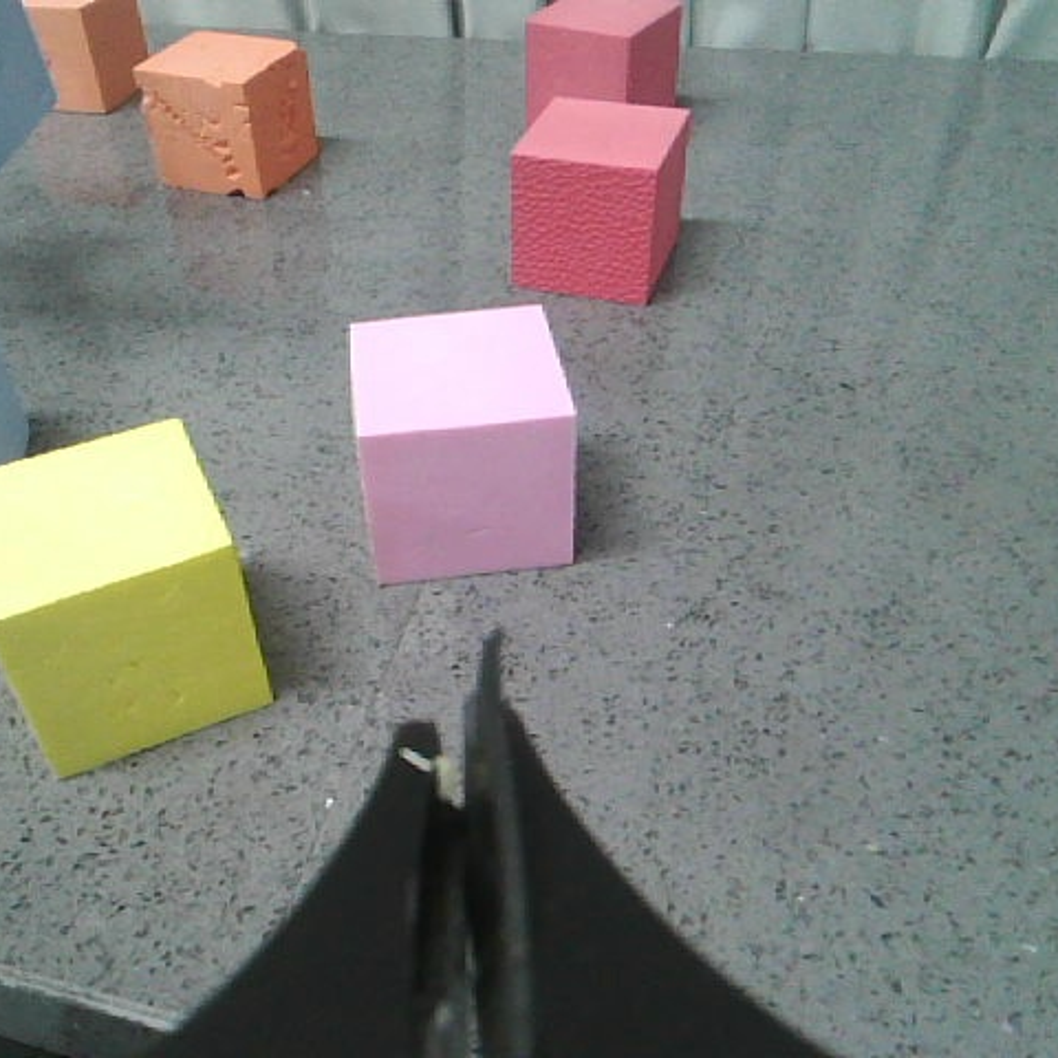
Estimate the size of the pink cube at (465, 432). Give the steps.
Actual size ~ 8.1 cm
Opposite edges: (453, 314), (481, 571)
Size in pixels = sqrt((481 - 453)**2 + (571 - 314)**2) = 259 px
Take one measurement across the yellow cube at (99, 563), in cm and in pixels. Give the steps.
Actual size ~ 8.3 cm
Opposite edges: (62, 451), (159, 741)
Size in pixels = sqrt((159 - 62)**2 + (741 - 451)**2) = 306 px
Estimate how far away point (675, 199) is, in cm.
46.2
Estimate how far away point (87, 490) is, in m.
0.29
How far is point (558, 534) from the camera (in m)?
0.33
